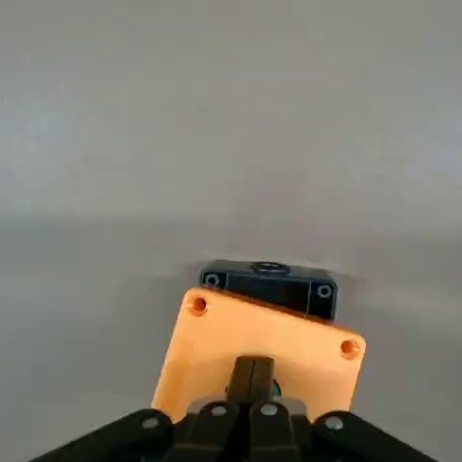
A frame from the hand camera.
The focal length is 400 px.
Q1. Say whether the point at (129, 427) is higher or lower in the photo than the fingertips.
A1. lower

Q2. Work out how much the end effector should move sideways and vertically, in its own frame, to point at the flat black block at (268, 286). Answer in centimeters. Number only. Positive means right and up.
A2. [0.3, 2.7]

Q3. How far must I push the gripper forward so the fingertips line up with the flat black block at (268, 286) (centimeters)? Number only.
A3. 4.7

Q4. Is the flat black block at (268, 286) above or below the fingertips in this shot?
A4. above

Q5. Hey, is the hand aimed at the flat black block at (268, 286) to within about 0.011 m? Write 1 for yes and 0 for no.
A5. 0

